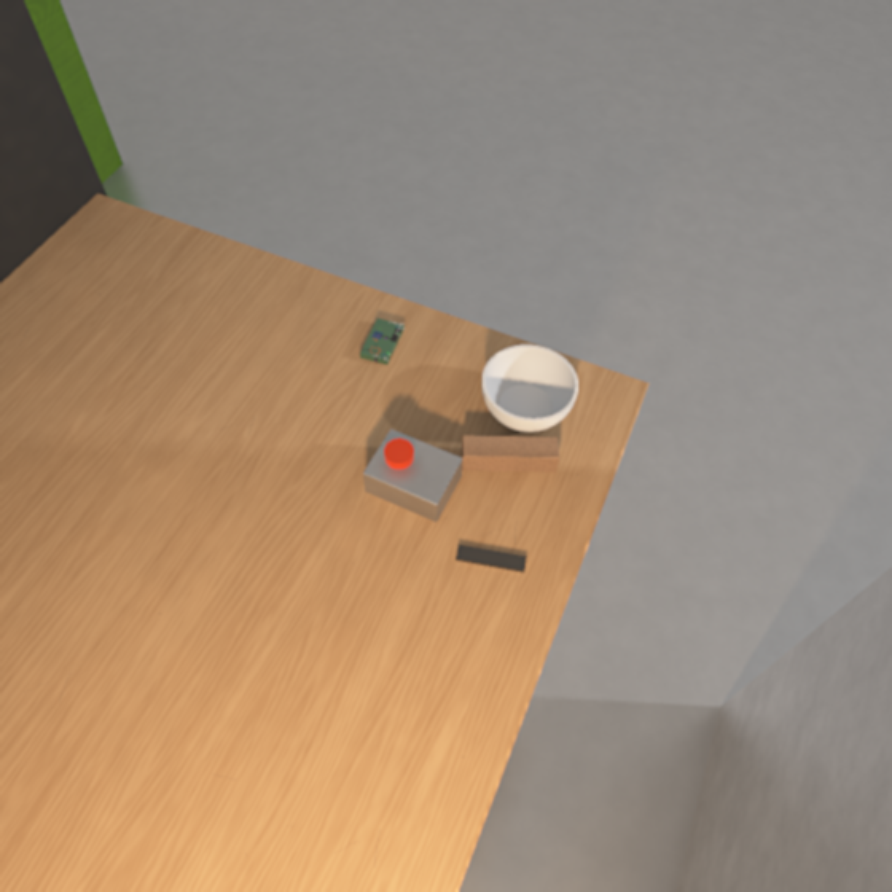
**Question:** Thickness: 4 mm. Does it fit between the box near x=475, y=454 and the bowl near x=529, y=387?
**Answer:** Yes.

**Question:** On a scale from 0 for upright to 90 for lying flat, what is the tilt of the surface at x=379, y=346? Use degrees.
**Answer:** 90

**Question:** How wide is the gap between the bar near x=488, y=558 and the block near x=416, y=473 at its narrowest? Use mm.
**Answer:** 31

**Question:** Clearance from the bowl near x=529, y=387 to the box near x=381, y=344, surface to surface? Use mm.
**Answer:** 110

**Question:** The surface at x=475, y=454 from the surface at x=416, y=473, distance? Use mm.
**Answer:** 62

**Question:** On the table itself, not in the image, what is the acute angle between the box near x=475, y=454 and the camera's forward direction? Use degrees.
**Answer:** 89

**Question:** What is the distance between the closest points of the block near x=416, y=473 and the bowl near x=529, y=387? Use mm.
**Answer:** 59

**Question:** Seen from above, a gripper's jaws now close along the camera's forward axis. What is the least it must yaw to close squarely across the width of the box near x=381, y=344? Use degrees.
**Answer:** 72

